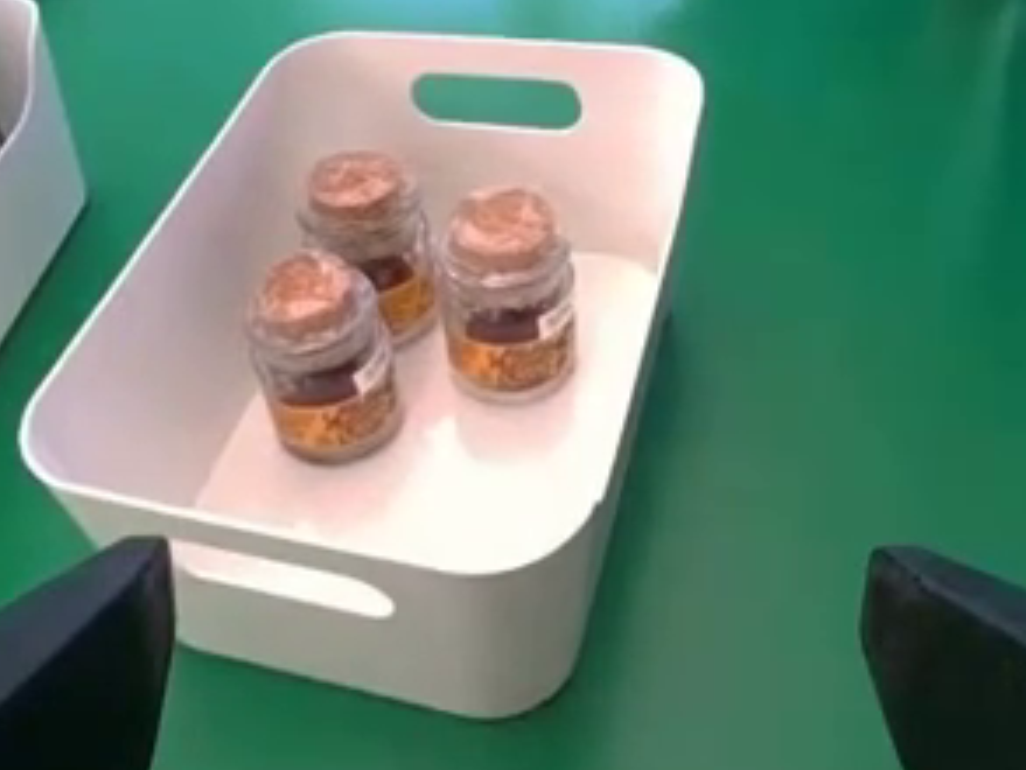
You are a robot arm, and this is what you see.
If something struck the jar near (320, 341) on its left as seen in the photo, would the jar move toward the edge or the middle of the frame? the middle
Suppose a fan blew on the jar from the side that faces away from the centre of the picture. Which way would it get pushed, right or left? right
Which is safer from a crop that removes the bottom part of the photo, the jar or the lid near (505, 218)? the lid
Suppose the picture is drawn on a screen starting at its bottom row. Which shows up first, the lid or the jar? the jar
